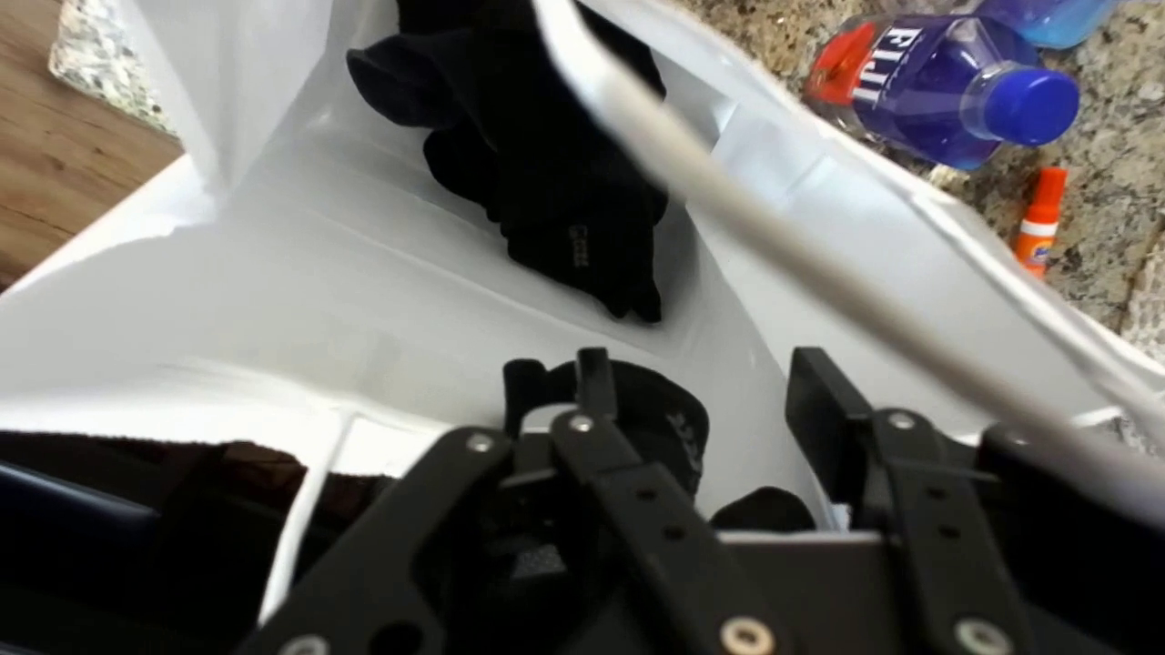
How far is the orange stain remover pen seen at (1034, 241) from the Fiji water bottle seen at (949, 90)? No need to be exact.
roughly 0.10 m
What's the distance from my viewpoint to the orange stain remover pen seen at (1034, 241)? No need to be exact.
I'd say 0.35 m.
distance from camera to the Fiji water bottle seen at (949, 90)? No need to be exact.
Approximately 0.31 m.
